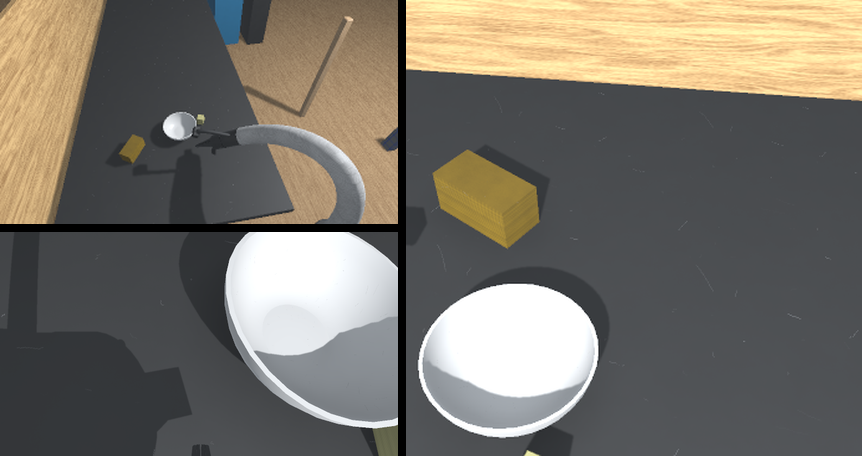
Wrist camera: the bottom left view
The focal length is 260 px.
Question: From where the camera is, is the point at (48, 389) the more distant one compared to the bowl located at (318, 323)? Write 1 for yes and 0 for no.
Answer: 0

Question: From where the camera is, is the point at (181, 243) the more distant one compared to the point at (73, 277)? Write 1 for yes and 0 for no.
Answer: 1

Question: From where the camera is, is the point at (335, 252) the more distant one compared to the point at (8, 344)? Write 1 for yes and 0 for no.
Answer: 1

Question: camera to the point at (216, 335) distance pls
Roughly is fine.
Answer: 0.19 m.

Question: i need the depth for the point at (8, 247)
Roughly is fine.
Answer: 0.18 m.

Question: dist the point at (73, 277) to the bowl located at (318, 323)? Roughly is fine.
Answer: 0.19 m.

